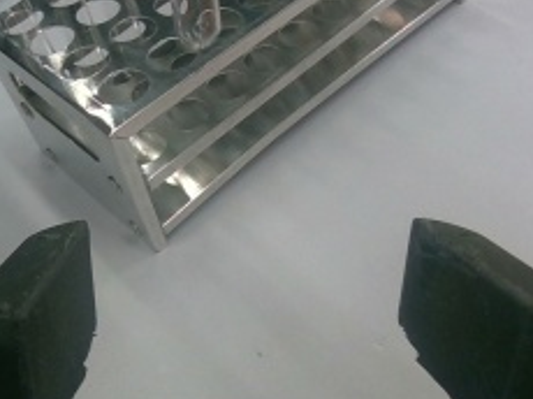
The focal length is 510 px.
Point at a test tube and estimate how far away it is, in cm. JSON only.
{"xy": [193, 17], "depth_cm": 19.5}
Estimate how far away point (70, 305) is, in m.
0.089
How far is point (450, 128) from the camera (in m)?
0.246
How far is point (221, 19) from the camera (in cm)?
19.4
